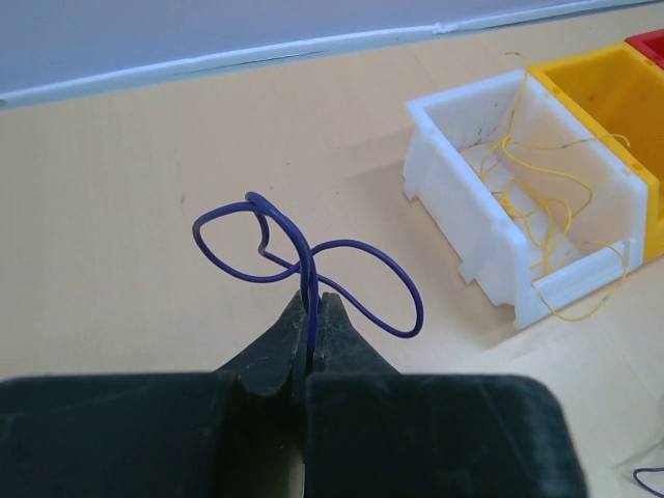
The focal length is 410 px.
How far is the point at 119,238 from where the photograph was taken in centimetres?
32.6

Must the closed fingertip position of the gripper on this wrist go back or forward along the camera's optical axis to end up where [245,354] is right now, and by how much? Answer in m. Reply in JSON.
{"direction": "back", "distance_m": 0.061}

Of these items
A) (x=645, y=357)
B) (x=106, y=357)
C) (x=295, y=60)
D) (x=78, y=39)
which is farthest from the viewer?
(x=295, y=60)

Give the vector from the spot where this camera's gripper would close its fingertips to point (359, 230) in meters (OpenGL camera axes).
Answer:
(0.026, 0.036, -0.192)

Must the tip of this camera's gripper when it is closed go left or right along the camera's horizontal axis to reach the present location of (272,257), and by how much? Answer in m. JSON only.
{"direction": "left", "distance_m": 0.043}

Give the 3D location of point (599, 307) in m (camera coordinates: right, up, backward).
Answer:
(0.210, -0.042, -0.320)

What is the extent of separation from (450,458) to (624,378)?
341 mm

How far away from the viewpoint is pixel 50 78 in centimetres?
41.2

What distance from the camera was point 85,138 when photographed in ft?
1.236

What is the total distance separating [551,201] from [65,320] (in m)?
0.401

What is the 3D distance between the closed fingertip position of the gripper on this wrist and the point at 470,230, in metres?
0.186

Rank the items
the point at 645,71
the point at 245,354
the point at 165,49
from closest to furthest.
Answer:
the point at 245,354
the point at 645,71
the point at 165,49

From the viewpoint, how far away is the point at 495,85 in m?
0.327

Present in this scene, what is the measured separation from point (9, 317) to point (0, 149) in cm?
17.4

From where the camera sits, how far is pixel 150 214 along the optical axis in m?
0.339

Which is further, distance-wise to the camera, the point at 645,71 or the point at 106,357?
the point at 645,71

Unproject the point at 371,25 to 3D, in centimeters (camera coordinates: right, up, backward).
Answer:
(4.4, 27.6, -48.4)

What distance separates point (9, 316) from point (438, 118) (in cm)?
35.6

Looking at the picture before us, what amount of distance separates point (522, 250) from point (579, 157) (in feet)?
0.392

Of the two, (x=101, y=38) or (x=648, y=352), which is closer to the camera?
(x=648, y=352)

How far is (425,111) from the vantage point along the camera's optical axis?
31.2 centimetres

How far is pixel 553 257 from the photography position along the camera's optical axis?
0.340 metres

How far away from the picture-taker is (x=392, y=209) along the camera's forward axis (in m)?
0.355

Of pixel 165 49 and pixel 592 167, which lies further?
pixel 165 49

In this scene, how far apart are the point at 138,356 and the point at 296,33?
38.2 cm

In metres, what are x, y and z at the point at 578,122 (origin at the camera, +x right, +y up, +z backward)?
(0.188, 0.102, -0.310)

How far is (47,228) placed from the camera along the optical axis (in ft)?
1.072
